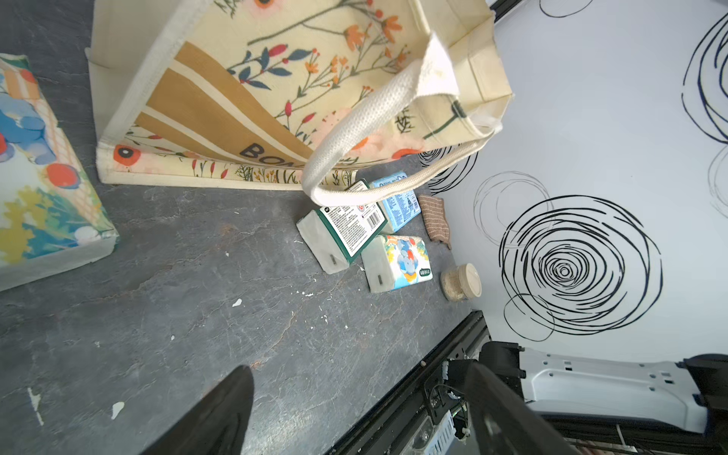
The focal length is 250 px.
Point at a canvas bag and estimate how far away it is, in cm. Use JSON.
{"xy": [231, 86], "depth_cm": 17.0}
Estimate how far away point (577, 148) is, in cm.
60.9
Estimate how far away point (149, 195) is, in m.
0.26
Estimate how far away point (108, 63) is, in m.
0.23
